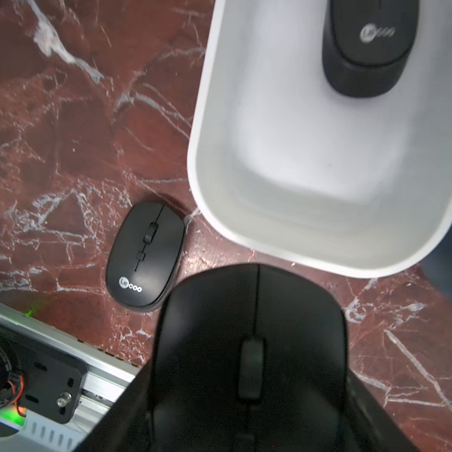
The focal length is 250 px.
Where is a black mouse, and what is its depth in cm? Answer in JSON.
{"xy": [141, 270], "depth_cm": 21.1}
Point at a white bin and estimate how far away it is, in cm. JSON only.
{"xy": [329, 179], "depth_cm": 21.3}
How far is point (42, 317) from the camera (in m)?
0.262
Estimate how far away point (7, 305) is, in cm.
26.3
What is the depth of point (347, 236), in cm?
21.7
